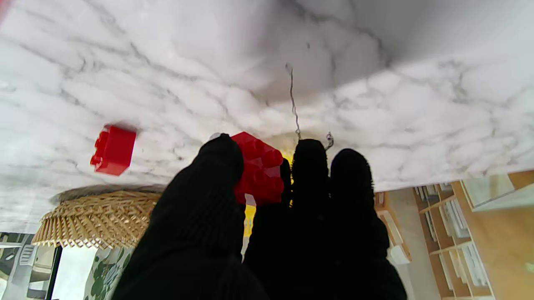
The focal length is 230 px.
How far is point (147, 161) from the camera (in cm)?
25.0
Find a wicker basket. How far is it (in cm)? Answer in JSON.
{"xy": [102, 220], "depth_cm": 31.5}
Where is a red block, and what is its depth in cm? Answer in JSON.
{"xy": [114, 145], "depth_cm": 18.0}
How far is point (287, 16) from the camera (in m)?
0.10
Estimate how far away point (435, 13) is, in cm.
10.5
